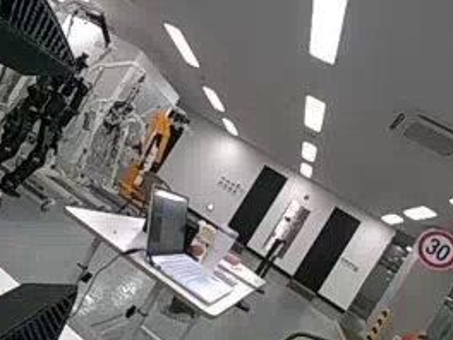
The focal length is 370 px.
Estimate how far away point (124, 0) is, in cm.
544.1
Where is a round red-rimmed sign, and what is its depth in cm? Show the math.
Position in the image: (438, 244)
Opposite edges: (439, 230), (439, 268)
Apparent size = 268 - 230 = 38 px
Actual size: about 43.2 cm
Distance from the camera = focal length * actual size / apparent size = 370 * 43.2 / 38 = 420.6 cm
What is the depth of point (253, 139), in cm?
823.9
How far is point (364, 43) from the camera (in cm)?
319.8
